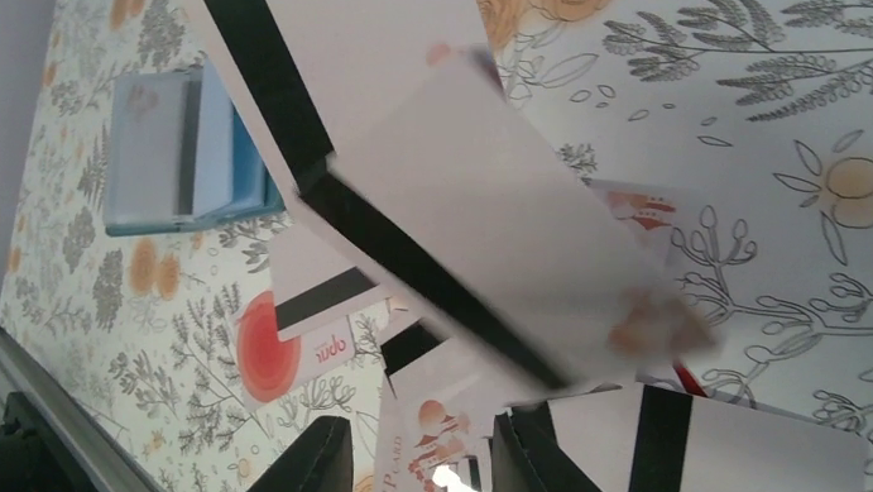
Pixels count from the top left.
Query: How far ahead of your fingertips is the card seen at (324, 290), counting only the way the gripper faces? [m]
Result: 0.14 m
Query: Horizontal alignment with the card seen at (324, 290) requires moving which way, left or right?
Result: left
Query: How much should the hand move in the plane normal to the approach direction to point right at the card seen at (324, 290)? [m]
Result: left by 0.05 m, down by 0.05 m
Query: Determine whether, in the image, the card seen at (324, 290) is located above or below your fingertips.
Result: above
